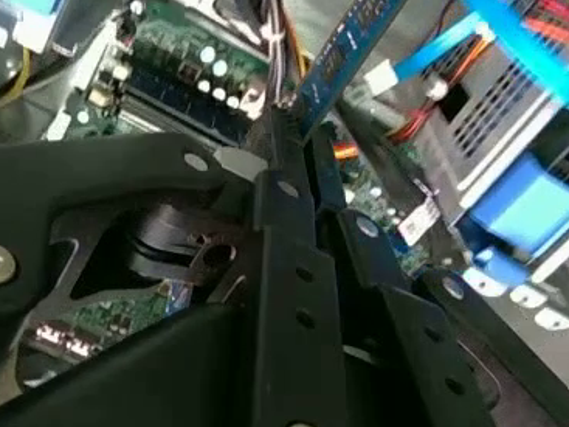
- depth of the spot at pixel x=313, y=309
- Its depth is about 88 millimeters.
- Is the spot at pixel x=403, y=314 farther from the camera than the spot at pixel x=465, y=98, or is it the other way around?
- Farther: the spot at pixel x=465, y=98
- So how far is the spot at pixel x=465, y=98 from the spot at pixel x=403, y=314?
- They're about 184 millimeters apart.
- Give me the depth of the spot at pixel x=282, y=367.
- Roughly 75 millimeters from the viewpoint.
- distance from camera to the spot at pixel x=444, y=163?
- Estimated at 255 millimeters.
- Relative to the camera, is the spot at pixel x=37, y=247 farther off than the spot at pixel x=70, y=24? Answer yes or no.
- No.
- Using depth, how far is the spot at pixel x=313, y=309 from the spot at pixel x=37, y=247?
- That's roughly 39 millimeters.
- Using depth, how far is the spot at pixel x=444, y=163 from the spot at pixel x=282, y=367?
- They're about 196 millimeters apart.
